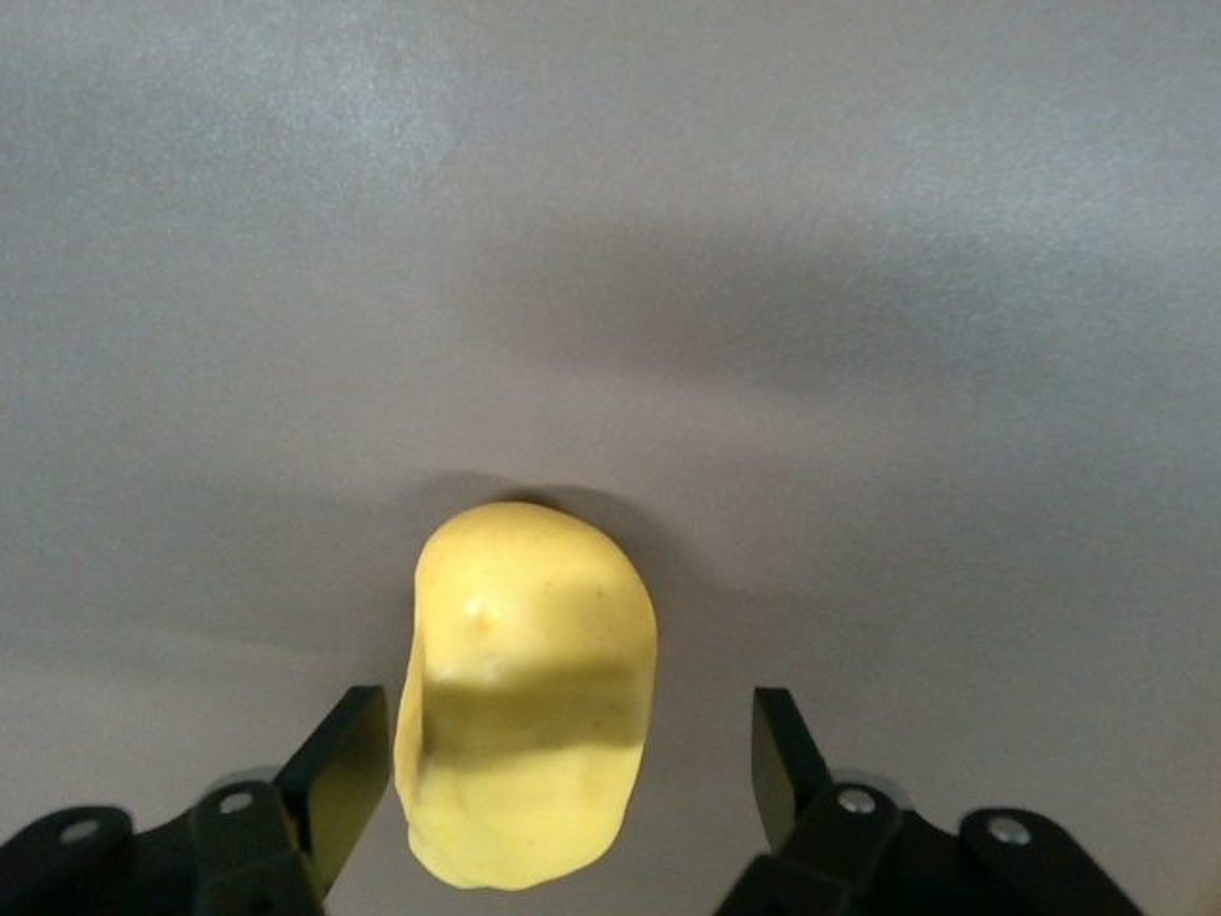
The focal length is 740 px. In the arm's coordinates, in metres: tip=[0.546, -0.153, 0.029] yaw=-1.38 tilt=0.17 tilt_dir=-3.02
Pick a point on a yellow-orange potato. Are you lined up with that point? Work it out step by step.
Yellow-orange potato: pixel (525, 697)
Spot straight below the gripper: (569, 745)
Error right in the image ≈ -0.007 m
Error up in the image ≈ 0.020 m
Image right, in the arm's axes = (cos(yaw), sin(yaw)) = (cos(-1.38), sin(-1.38)) = (0.190, -0.982)
Image up, in the arm's axes = (-sin(yaw), cos(yaw)) = (0.982, 0.190)
Move = error right × image right + error up × image up = -0.007 × (0.190, -0.982) + 0.020 × (0.982, 0.190) = (0.018, 0.011) m
New position = tip + move = (0.546, -0.153) + (0.018, 0.011) = (0.564, -0.142) m
Distance to move = √(0.018² + 0.011²) = 0.021 m
Lined up (within 0.02 m)? 0.021 ≥ 0.02, so no
